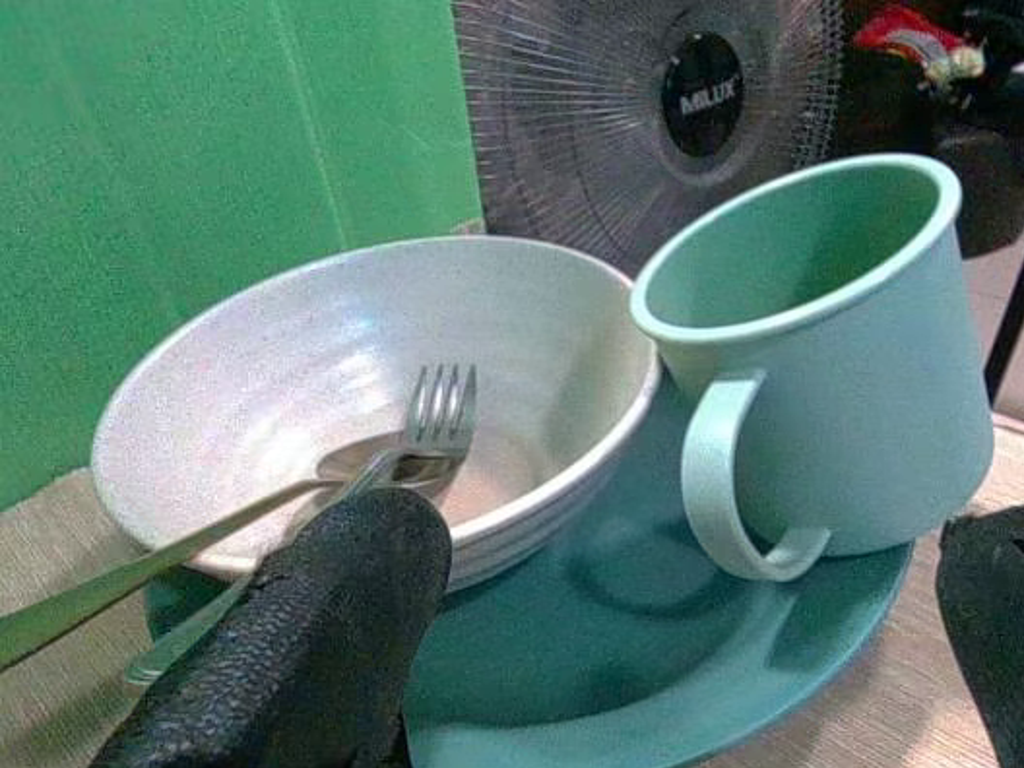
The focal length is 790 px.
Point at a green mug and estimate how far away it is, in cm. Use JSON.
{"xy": [873, 421], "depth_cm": 17.8}
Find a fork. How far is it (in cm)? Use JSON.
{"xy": [437, 416], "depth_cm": 27.2}
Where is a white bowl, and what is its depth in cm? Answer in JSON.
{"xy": [295, 369], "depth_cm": 26.4}
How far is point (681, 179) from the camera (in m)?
0.655
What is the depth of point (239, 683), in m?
0.060
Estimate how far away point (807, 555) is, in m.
0.188
